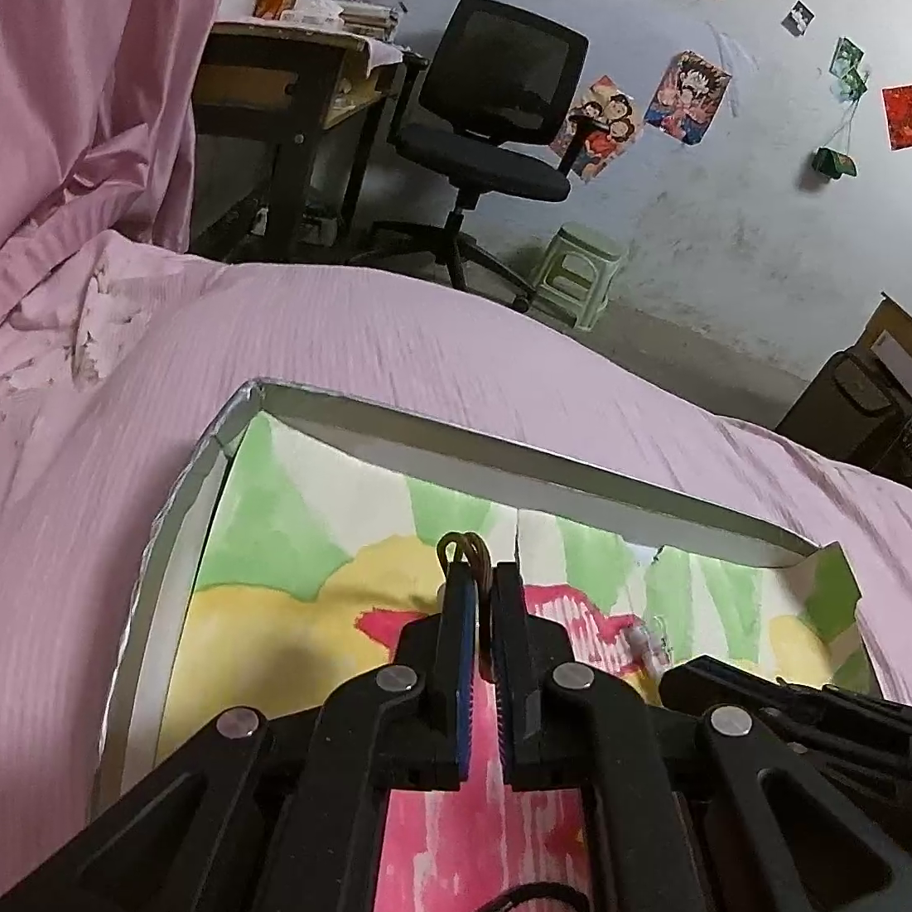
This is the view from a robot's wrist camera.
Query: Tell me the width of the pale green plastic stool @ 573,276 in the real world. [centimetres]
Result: 26 cm.
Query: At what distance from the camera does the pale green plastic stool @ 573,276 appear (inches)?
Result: 68 in.
